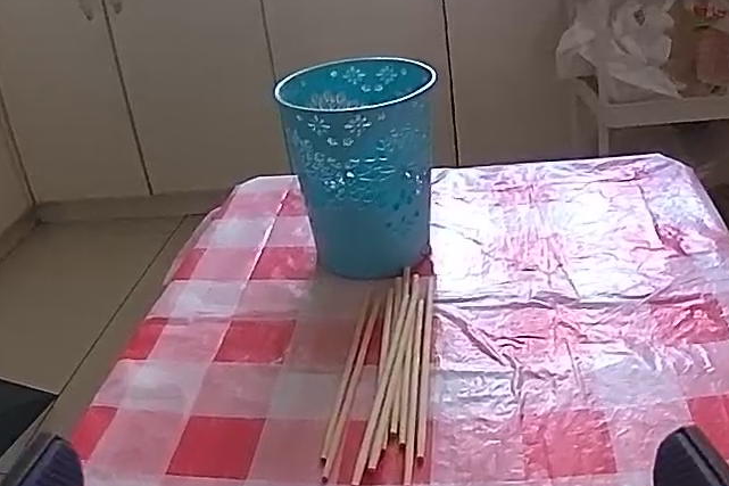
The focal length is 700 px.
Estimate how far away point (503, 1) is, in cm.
127.9
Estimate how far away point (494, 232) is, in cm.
62.9
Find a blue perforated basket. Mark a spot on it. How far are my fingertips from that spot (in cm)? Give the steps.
Where the fingertips would meet: pixel (373, 438), depth: about 12.9 cm
Blue perforated basket: pixel (353, 117), depth: about 50.8 cm
Ahead = object depth - fingertip depth = 50.8 - 12.9 = 37.9 cm
Right of the fingertips: about -1.1 cm
Down from the fingertips: about -13.0 cm
Straight-line distance = sqrt(ahead^2 + right^2 + down^2) = sqrt(37.9^2 + (-1.1)^2 + (-13.0)^2) = 40.1 cm
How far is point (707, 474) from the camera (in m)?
0.10
